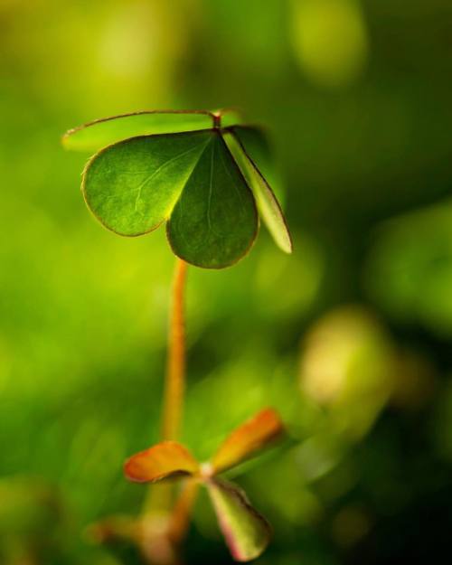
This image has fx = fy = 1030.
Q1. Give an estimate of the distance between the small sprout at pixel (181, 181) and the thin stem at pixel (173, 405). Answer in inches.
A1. Best guess: 0.8 inches.

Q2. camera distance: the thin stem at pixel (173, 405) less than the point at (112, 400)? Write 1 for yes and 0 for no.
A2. 1

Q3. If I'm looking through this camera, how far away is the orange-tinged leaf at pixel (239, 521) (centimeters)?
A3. The depth is 7.6 centimeters.

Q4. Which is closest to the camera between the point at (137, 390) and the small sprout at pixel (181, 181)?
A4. Pretty sure it's the small sprout at pixel (181, 181).

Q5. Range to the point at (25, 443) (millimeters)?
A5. Looks like 106 millimeters.

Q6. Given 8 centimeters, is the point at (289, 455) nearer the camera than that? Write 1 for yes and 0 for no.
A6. 0

